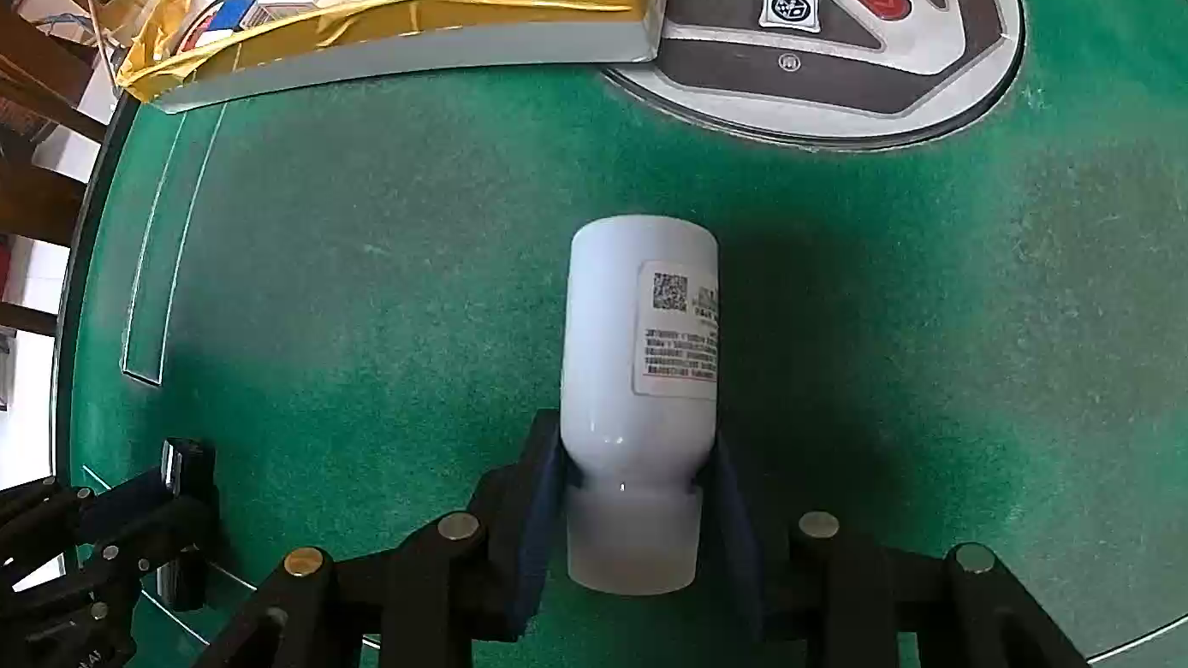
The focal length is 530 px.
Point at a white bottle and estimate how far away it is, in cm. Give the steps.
Location: (638, 374)
Edge pixels: (560, 402), (715, 407)
Size in pixels = sqrt((715 - 560)^2 + (407 - 402)^2) = 155 px
True size: about 3.2 cm
Depth = focal length * true size / size in pixels = 530 * 3.2 / 155 = 10.9 cm
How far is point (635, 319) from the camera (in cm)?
10.3
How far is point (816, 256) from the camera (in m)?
0.135
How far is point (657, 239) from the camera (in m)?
0.107
